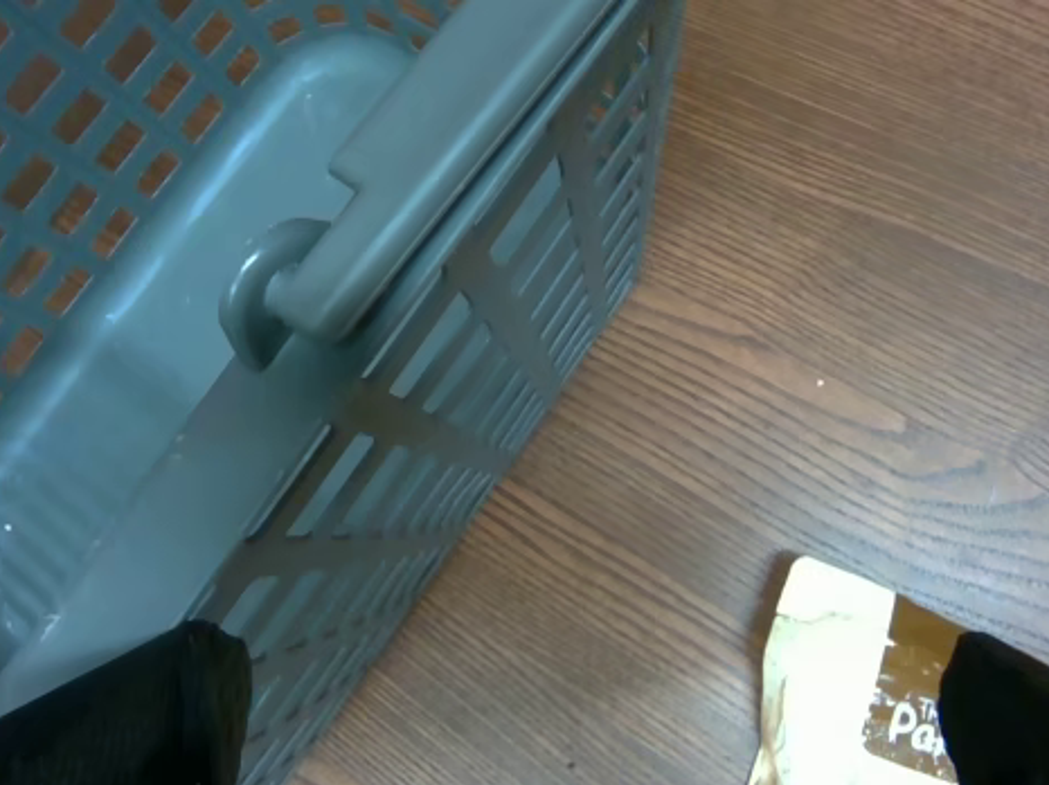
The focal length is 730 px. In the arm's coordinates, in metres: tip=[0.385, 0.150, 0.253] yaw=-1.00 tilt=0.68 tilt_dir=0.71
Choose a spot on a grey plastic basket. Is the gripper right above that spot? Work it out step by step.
Grey plastic basket: pixel (100, 304)
Going straight down, the gripper lands at: (643, 596)
Error right in the image ~ -0.277 m
Error up in the image ~ 0.144 m
Image right, in the arm's axes = (cos(yaw), sin(yaw)) = (cos(-1.00), sin(-1.00)) = (0.540, -0.841)
Image up, in the arm's axes = (-sin(yaw), cos(yaw)) = (0.841, 0.540)
Move = error right * image right + error up * image up = -0.277 * (0.540, -0.841) + 0.144 * (0.841, 0.540) = (-0.028, 0.311) m
New position = tip + move = (0.385, 0.150) + (-0.028, 0.311) = (0.357, 0.461) m
Distance to move = sqrt((-0.028)**2 + 0.311**2) = 0.312 m
Lined up (within 0.02 m)? 0.312 >= 0.02, so no
